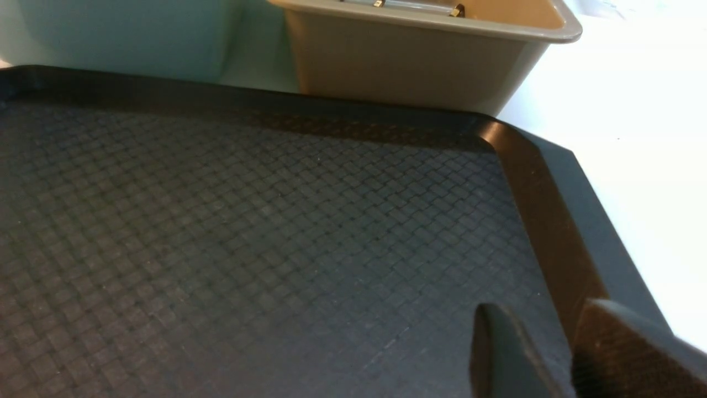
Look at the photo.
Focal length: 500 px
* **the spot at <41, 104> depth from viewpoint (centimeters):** 34.5
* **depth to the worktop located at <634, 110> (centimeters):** 42.9
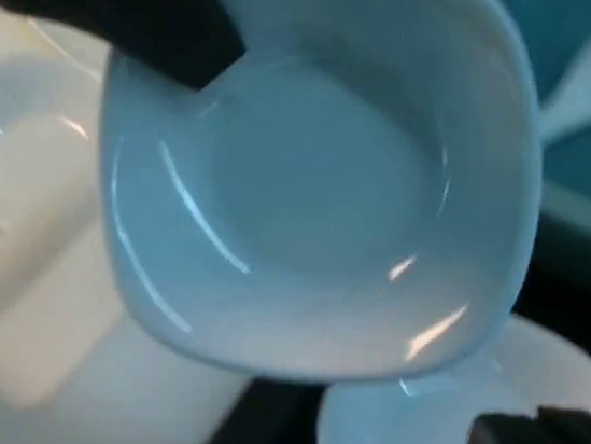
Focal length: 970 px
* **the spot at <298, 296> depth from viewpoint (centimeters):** 30.7
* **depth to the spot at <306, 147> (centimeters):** 31.2
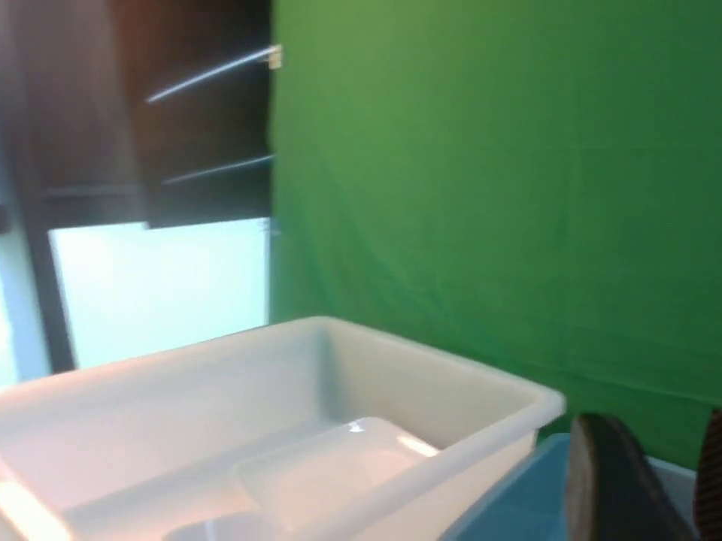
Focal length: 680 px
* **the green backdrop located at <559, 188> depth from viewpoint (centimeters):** 75.2
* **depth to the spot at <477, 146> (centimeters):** 81.7
